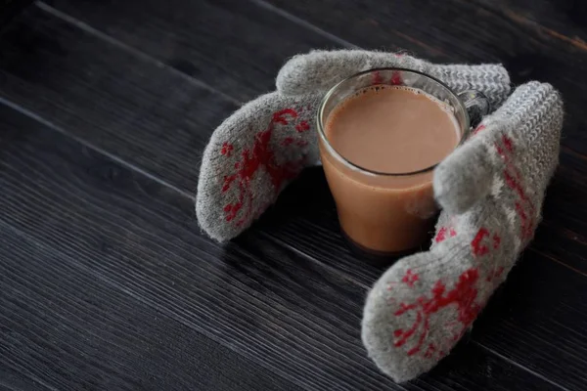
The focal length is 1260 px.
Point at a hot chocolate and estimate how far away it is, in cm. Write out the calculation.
Position in the image: (386, 163)
Edges: (377, 249), (396, 87)
Size in the image = sqrt((396 - 377)**2 + (249 - 87)**2) = 163 px
Actual size ~ 9.6 cm
Depth = focal length * actual size / size in the image = 1260 * 9.6 / 163 = 74.2 cm
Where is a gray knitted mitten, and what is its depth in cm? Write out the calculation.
Position in the image: (293, 132)
Edges: (199, 188), (498, 65)
Size in the image = sqrt((498 - 199)**2 + (188 - 65)**2) = 323 px
Actual size ~ 20.0 cm
Depth = focal length * actual size / size in the image = 1260 * 20.0 / 323 = 78.0 cm
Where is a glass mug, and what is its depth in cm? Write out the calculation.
Position in the image: (387, 194)
Edges: (368, 252), (413, 70)
Size in the image = sqrt((413 - 368)**2 + (252 - 70)**2) = 187 px
Actual size ~ 11.1 cm
Depth = focal length * actual size / size in the image = 1260 * 11.1 / 187 = 74.8 cm
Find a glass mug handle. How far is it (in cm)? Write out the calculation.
Position in the image: (474, 106)
Edges: (469, 90), (480, 121)
Size in the image = sqrt((480 - 469)**2 + (121 - 90)**2) = 33 px
Actual size ~ 2.0 cm
Depth = focal length * actual size / size in the image = 1260 * 2.0 / 33 = 76.4 cm
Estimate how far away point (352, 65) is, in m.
0.75
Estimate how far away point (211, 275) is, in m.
0.80
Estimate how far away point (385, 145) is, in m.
0.74
